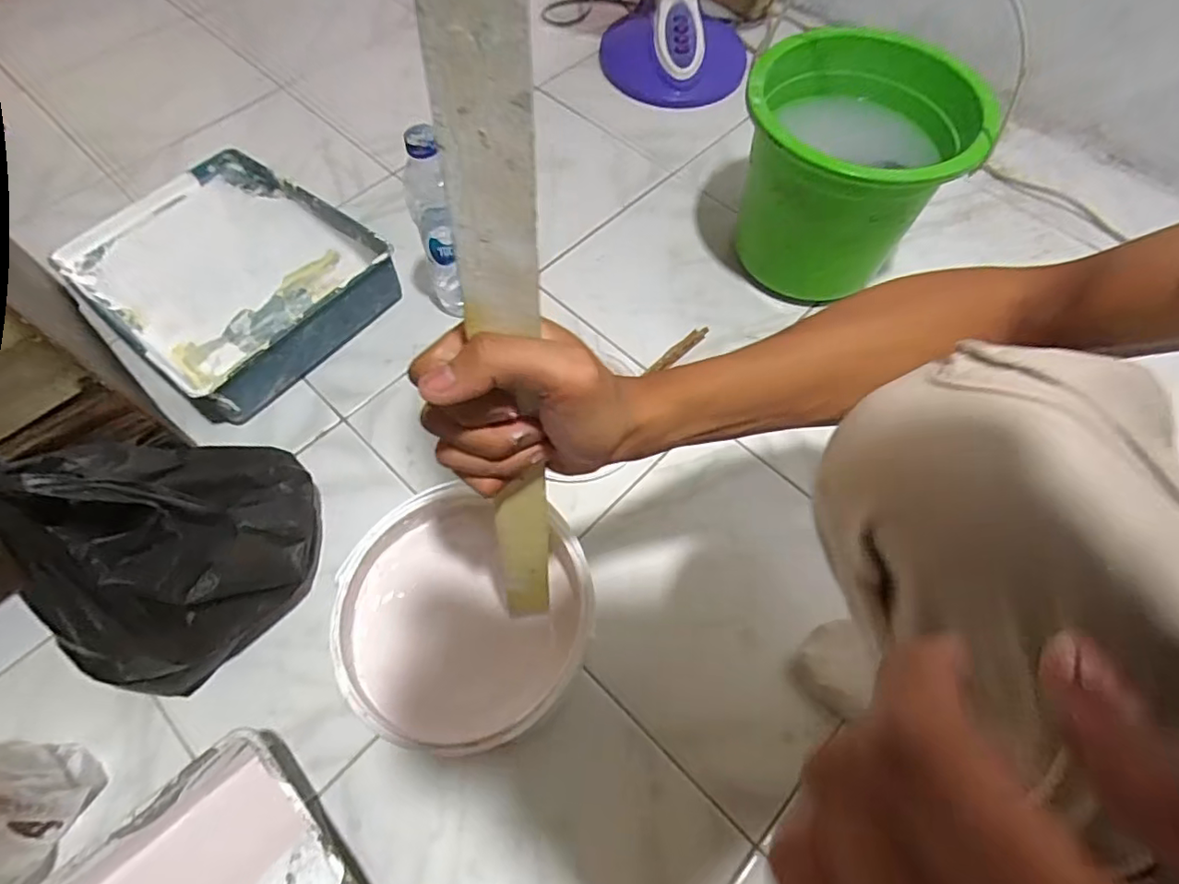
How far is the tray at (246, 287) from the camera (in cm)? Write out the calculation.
Endpoints: (133, 351), (323, 199)
Real span ≈ 30.8 cm
Apparent span = √((323 - 133)² + (351 - 199)²) = 243 px
Focal length ≈ 590 px
Depth = focal length × real span / apparent span = 590 × 30.8 / 243 = 74.8 cm
